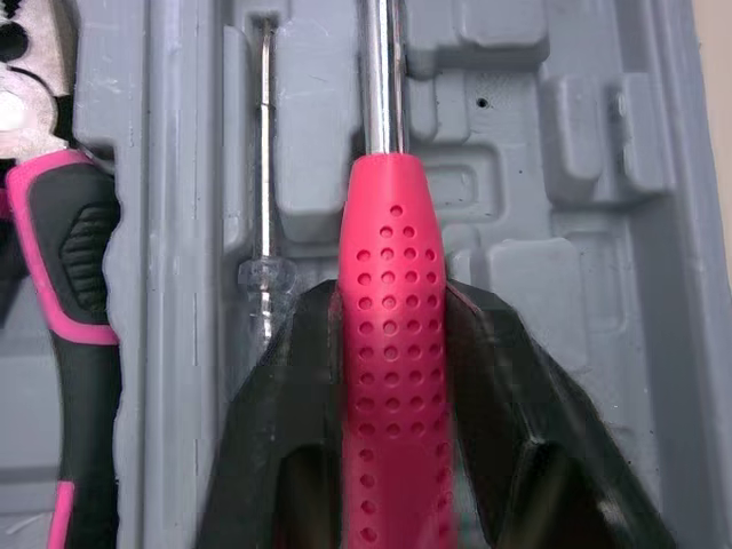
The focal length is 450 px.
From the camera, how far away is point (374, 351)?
0.09 m

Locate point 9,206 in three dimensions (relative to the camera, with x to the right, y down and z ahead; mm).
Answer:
(-80, -15, 99)

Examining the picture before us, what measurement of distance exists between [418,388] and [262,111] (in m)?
0.07

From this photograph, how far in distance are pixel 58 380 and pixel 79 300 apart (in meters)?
0.03

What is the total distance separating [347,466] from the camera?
0.09 m

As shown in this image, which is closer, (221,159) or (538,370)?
(538,370)

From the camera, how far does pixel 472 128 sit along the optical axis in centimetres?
10.8

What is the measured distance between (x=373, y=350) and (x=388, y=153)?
0.04 metres

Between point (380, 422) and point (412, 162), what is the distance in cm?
5.4

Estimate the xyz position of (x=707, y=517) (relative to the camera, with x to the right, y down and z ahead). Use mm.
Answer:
(72, 52, 95)

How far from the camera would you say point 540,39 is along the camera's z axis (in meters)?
0.10

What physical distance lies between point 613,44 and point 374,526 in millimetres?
124

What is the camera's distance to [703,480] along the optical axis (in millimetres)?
95

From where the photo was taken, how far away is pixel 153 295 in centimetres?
9.8

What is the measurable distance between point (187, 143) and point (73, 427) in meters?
0.07

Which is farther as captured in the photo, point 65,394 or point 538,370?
point 65,394

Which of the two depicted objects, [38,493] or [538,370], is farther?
[38,493]

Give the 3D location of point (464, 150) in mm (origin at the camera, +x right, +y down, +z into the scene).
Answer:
(23, -30, 108)

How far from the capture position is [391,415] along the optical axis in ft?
0.28

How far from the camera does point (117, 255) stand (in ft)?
0.32

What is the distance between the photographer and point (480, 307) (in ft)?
0.25
